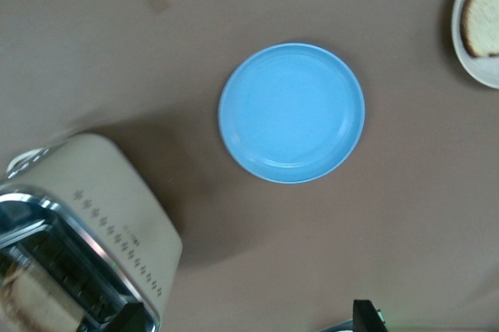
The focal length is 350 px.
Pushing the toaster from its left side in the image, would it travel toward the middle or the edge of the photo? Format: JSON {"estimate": "the middle"}
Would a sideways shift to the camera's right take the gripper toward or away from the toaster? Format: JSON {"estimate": "away from"}
